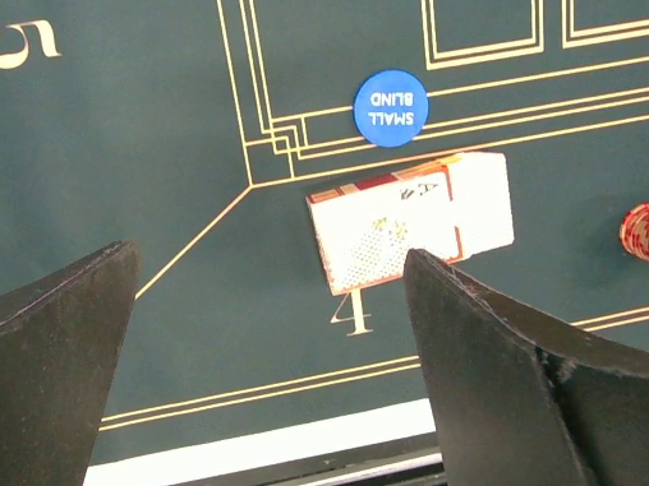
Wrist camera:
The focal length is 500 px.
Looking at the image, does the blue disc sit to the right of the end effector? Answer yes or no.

Yes

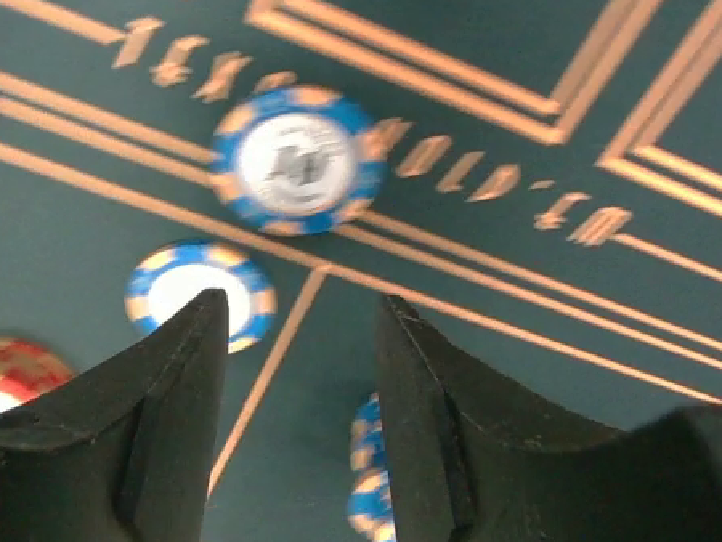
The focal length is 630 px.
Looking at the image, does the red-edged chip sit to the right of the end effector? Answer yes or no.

No

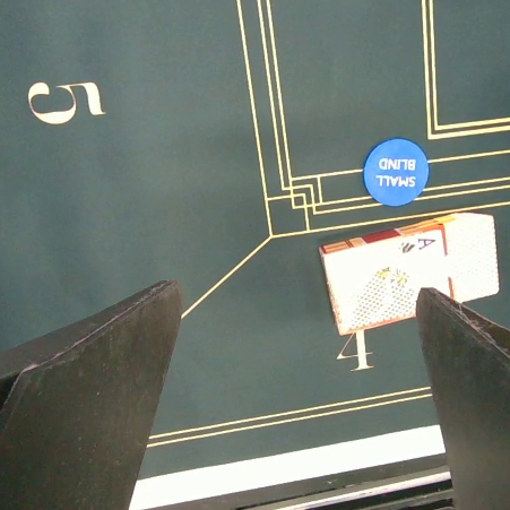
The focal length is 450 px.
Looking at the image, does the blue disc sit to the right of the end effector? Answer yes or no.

Yes

